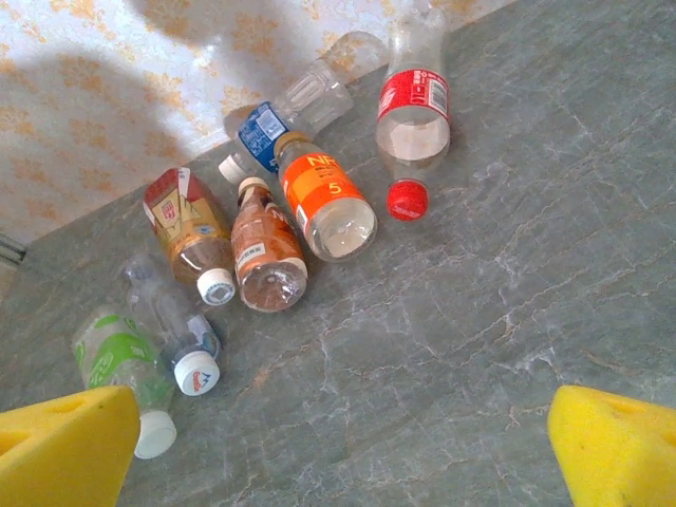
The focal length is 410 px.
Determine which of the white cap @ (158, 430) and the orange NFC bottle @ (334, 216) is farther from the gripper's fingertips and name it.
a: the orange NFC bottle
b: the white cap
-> b
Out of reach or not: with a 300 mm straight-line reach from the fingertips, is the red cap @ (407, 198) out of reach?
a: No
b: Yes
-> a
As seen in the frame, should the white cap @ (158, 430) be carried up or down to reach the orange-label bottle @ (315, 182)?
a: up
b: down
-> a
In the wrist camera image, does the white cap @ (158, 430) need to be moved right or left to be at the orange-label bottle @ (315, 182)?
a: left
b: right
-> b
